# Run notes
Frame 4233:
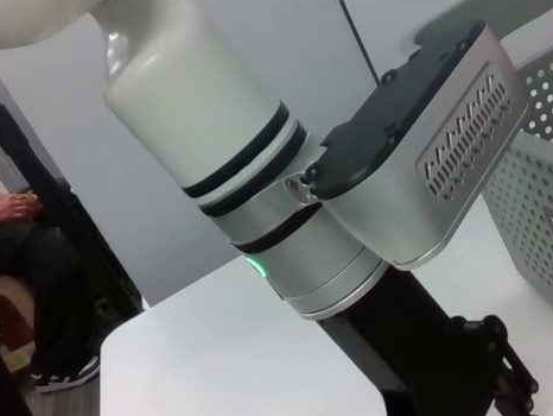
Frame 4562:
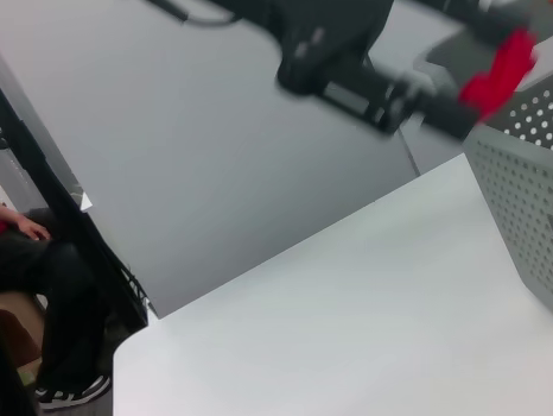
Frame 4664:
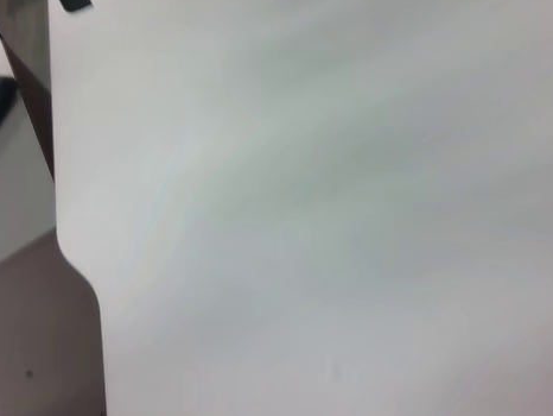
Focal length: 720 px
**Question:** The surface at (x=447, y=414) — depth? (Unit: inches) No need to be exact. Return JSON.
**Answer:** {"value_in": 11}

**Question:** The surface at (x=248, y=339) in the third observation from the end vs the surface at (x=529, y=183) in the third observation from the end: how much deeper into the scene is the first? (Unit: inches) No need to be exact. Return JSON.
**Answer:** {"value_in": 10}

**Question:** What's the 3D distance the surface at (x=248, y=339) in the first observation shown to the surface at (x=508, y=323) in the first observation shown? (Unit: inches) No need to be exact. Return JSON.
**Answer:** {"value_in": 9}

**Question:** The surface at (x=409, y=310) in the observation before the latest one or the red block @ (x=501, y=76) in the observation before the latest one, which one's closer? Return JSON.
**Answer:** {"value": "red block @ (x=501, y=76) in the observation before the latest one"}

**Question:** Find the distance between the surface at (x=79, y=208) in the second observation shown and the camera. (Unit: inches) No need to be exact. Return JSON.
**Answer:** {"value_in": 51}

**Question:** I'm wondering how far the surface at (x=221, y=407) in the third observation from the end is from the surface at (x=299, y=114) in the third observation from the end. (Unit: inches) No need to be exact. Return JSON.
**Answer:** {"value_in": 17}

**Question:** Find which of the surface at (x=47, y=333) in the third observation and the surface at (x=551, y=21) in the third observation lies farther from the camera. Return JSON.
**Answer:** {"value": "surface at (x=47, y=333) in the third observation"}

